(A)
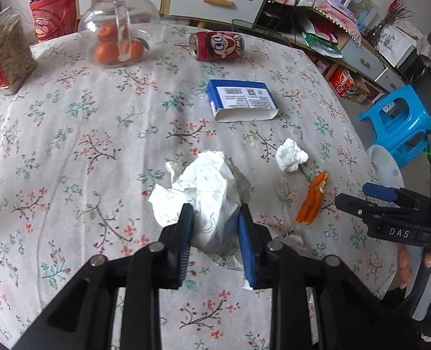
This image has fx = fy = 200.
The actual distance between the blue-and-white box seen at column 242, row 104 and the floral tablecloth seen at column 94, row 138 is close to 18.4 cm.
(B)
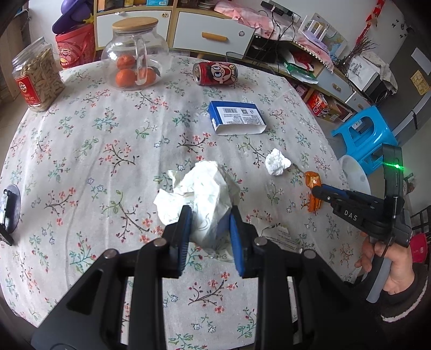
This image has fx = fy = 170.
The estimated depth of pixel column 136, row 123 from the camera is 22.7 cm.
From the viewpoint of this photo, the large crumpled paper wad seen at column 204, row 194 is 11.3 cm away.
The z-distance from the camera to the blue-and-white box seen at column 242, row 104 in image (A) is 23.5 cm.
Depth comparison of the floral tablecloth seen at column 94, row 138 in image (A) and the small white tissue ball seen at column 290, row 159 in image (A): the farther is the small white tissue ball.
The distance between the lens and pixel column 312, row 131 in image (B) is 34.7 cm.
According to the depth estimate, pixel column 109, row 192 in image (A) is 17.2 cm from the camera.
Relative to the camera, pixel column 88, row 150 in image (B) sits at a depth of 18.7 cm.
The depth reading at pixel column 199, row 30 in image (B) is 56.1 cm.
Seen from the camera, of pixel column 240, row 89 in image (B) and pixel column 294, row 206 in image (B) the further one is pixel column 240, row 89 in image (B).
